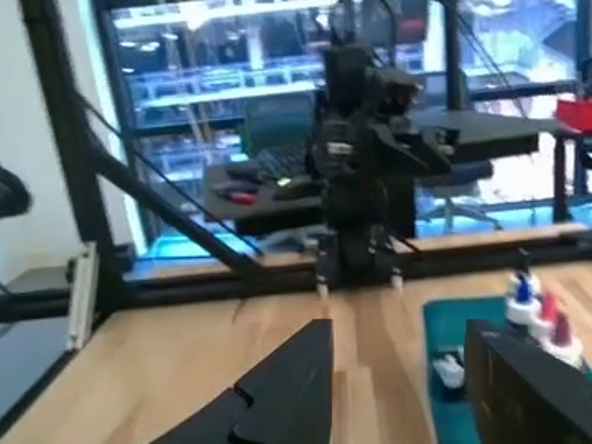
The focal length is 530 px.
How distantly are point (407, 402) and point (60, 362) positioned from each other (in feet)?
1.39

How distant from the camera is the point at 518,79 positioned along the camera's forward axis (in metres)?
3.25

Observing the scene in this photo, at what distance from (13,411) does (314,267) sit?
1.361 feet

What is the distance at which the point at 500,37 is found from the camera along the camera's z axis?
3270 mm

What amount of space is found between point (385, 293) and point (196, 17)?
301.4cm

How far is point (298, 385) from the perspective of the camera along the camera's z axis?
0.07 m

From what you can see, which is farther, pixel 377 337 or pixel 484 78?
pixel 484 78

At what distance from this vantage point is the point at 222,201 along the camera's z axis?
109.9 centimetres

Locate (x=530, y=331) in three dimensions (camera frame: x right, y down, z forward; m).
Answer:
(0.191, 0.089, 0.412)

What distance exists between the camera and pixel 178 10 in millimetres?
3344

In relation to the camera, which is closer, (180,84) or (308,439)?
(308,439)

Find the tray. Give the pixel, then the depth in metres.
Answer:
(453,410), 0.367 metres

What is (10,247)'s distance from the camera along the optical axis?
330.9 cm

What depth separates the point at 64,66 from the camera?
72.5 cm

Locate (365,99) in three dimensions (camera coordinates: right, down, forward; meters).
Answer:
(0.082, -0.140, 0.615)

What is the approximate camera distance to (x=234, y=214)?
1021 mm

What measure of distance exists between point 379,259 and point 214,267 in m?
0.27

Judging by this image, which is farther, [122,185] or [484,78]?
[484,78]
